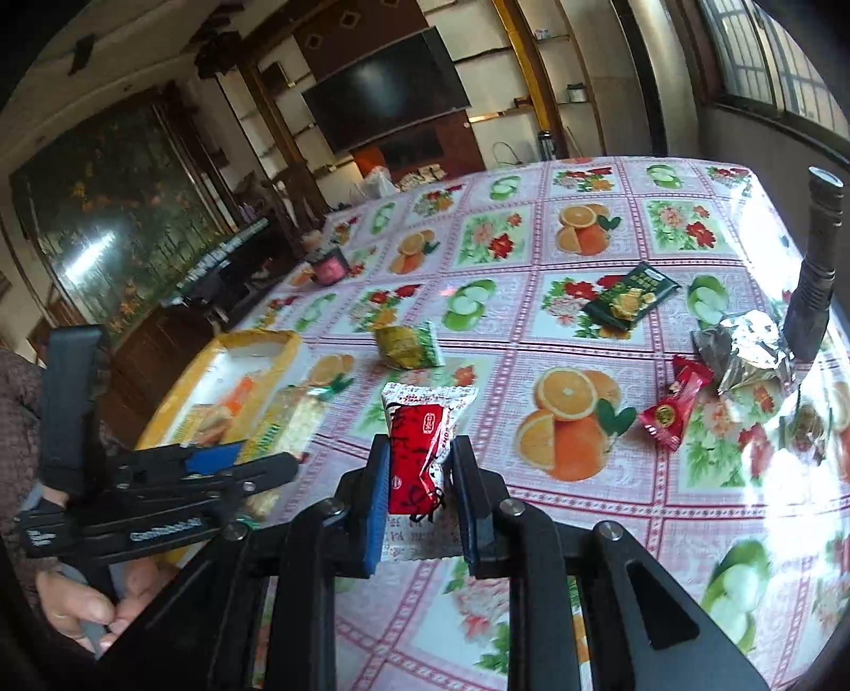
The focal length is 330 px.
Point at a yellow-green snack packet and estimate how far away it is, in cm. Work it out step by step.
Position in the image: (405, 346)
Opposite edges: (380, 351), (437, 343)
Size in pixels = sqrt((437 - 380)**2 + (351 - 343)**2) = 58 px
Real size ~ 5.2 cm
Distance = focal length * real size / size in pixels = 330 * 5.2 / 58 = 29.6 cm
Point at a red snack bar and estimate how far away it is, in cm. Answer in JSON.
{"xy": [665, 421], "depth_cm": 15.6}
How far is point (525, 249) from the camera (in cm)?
35.5
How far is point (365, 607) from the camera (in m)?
0.154
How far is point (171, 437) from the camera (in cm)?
34.4
